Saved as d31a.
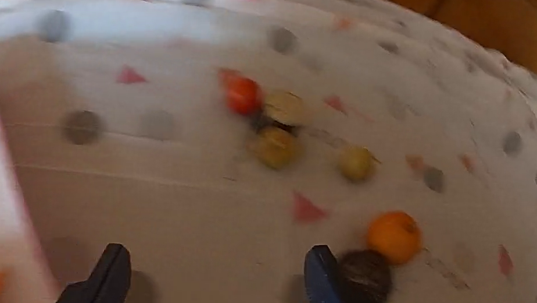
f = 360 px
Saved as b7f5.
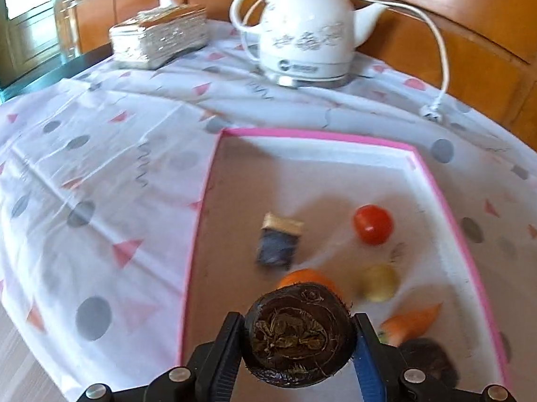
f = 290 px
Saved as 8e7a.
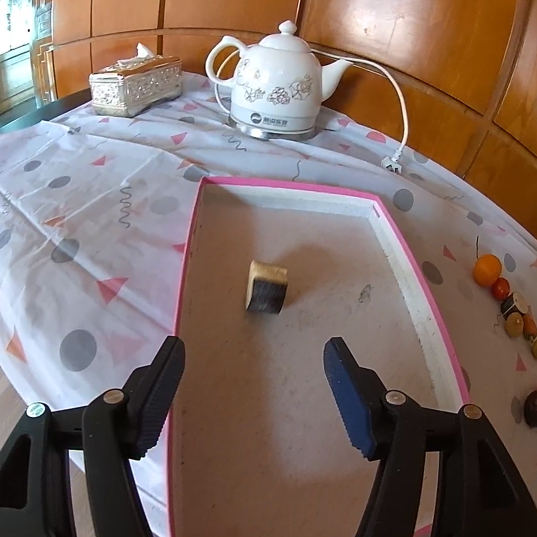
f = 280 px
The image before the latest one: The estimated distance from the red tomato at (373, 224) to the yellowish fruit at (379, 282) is five centimetres.
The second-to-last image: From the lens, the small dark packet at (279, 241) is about seventeen centimetres away.
